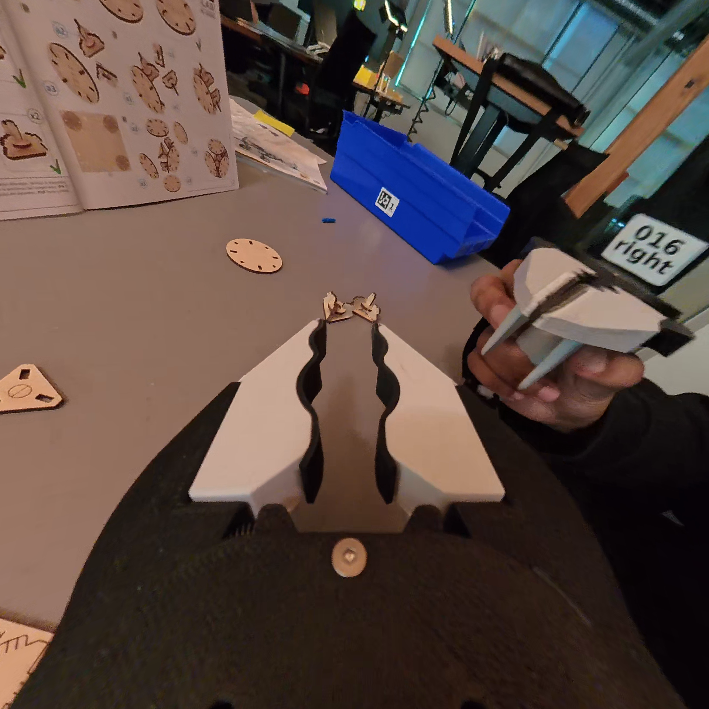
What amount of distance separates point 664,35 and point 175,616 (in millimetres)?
6162

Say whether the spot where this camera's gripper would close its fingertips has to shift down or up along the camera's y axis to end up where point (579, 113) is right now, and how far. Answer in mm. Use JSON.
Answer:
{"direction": "up", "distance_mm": 942}

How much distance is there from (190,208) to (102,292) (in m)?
0.152

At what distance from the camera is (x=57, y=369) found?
157 millimetres

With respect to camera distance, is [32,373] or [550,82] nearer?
[32,373]

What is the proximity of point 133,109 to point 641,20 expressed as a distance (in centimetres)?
667.3

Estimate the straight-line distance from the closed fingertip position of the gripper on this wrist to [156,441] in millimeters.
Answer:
119

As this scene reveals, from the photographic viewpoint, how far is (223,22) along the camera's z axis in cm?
156.1

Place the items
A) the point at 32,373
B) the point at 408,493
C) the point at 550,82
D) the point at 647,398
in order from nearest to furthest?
the point at 408,493, the point at 32,373, the point at 647,398, the point at 550,82

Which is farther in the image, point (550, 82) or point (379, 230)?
point (550, 82)

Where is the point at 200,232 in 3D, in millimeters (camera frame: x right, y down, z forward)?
(-147, -117, 285)

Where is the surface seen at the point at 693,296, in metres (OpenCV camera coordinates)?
(2.874, -0.490, 2.520)

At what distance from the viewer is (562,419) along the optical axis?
22.0 centimetres

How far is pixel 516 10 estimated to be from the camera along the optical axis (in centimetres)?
471.4

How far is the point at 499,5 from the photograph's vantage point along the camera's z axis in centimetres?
477.1

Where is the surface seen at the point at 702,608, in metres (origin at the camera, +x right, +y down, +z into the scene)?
(0.243, 0.178, 0.208)

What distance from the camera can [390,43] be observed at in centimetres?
303.2

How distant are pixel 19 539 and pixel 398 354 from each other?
0.161 metres

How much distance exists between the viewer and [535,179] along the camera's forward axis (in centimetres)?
171.0

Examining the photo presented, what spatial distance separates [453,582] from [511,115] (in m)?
1.833

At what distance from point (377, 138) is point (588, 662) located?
56.9 centimetres

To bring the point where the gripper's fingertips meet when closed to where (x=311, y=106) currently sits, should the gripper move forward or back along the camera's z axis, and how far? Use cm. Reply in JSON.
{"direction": "forward", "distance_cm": 181.0}

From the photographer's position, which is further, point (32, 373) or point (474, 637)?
point (32, 373)

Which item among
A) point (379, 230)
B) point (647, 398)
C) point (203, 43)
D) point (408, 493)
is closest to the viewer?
point (408, 493)

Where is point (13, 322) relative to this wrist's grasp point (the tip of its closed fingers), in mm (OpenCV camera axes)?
(-186, -3, 10)

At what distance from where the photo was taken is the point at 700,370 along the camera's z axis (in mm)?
2295

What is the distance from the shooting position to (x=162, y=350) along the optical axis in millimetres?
189
